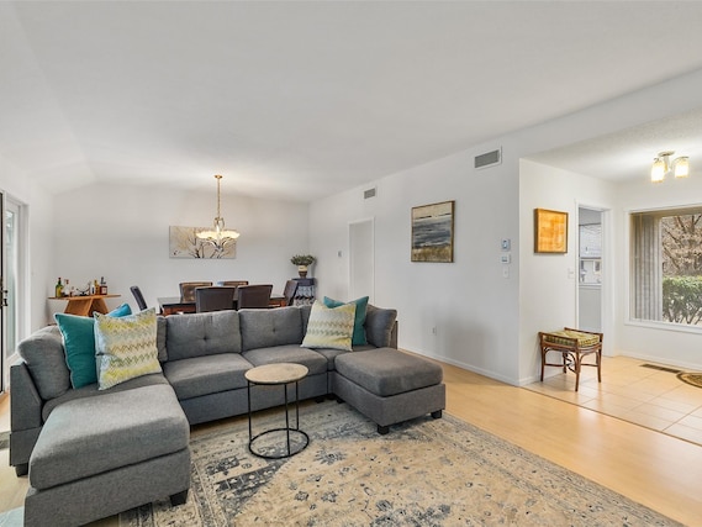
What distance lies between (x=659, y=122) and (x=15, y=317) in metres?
6.51

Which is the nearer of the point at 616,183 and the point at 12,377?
the point at 12,377

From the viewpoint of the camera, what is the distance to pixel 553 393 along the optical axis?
3.51 m

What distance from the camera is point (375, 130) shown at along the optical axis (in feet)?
12.0

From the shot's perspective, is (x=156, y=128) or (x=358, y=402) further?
(x=156, y=128)

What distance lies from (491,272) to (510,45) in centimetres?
234

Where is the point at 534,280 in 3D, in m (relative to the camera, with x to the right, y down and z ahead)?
(1.95, 0.18, 3.82)

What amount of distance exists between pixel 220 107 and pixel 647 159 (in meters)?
4.19

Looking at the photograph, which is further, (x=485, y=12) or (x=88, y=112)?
(x=88, y=112)

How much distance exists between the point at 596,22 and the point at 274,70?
1945mm

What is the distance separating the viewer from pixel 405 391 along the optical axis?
9.11ft

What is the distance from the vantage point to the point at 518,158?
3639 millimetres

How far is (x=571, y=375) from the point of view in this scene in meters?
4.05

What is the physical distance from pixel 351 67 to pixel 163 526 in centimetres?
282

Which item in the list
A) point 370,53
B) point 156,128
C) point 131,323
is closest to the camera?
point 370,53

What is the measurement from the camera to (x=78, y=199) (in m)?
5.98

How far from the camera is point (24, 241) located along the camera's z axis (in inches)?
176

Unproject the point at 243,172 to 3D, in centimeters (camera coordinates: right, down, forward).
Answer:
(-152, -130, 532)

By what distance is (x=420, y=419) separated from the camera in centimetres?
294

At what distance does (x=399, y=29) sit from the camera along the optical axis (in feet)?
6.73

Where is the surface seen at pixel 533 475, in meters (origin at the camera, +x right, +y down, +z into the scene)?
(1.09, 1.26, 2.15)

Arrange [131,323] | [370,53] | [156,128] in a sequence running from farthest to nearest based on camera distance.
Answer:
[156,128]
[131,323]
[370,53]

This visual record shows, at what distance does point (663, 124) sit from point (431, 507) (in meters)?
3.15
